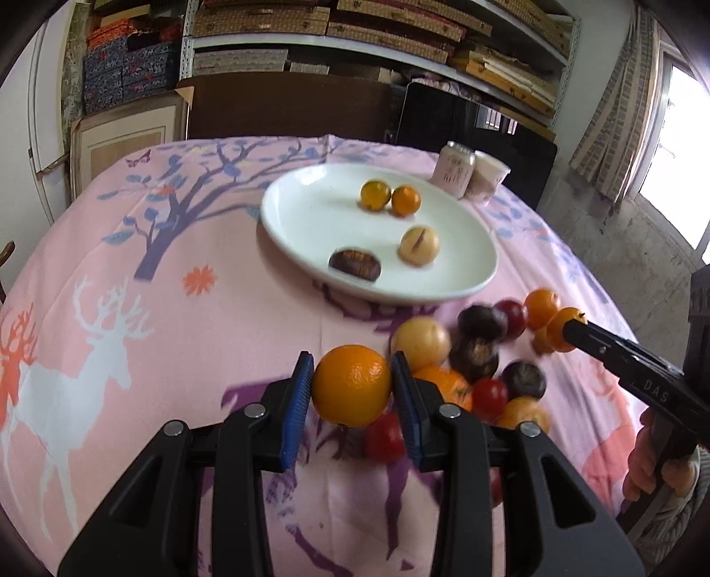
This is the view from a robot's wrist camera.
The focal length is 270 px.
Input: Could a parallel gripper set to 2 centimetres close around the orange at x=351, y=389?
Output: no
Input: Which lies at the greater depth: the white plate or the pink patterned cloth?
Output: the white plate
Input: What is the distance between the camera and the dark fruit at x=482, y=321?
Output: 19 centimetres
